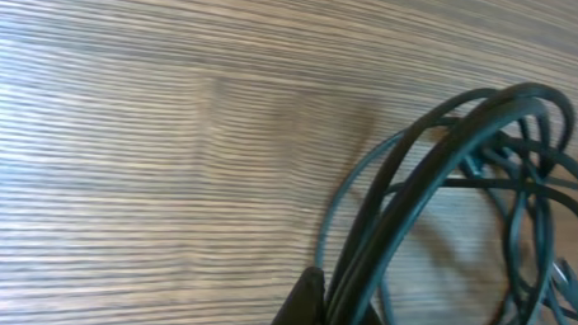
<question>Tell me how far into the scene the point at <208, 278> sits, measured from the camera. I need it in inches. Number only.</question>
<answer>7.0</answer>
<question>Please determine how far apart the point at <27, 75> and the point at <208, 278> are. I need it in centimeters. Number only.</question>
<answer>10.2</answer>
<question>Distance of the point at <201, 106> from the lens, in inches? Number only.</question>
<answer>6.8</answer>
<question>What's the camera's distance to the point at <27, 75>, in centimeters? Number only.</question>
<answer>15.5</answer>
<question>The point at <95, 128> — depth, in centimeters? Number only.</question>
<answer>16.2</answer>
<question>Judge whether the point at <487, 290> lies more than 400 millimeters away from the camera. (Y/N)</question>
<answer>N</answer>
